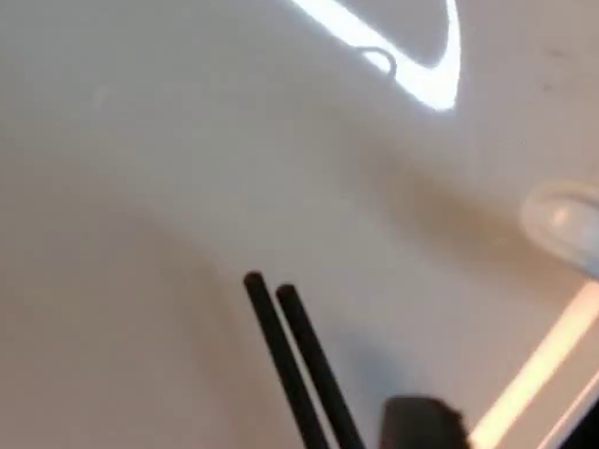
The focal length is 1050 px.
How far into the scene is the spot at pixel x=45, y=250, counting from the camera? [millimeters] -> 218 millimeters, roughly.
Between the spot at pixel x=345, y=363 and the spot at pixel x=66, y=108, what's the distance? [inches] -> roughly 3.2 inches
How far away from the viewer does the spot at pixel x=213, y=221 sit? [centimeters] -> Roughly 22.3 centimeters from the viewpoint.
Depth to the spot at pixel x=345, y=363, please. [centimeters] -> That's 22.9 centimeters.
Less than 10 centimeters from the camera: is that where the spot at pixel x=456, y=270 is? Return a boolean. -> False
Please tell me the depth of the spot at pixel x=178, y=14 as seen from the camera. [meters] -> Looks like 0.219 meters.
